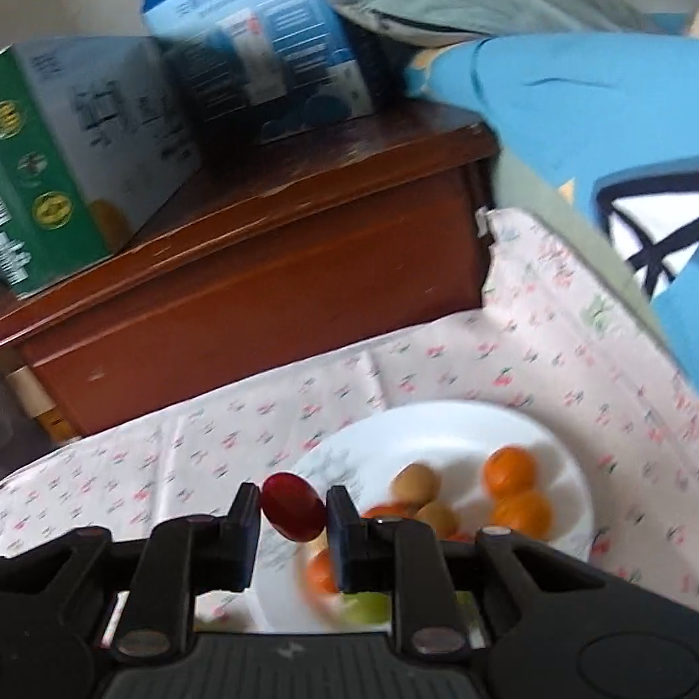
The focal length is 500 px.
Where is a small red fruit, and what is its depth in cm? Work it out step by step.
Position in the image: (294, 506)
Opposite edges: (266, 480), (320, 534)
Span in the image = √((320 − 266)² + (534 − 480)²) = 76 px
Real span ≈ 2.2 cm
Distance = focal length × real span / span in the image = 500 × 2.2 / 76 = 14.5 cm
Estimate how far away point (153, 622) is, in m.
0.061
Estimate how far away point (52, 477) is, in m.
0.471
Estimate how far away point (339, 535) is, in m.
0.103
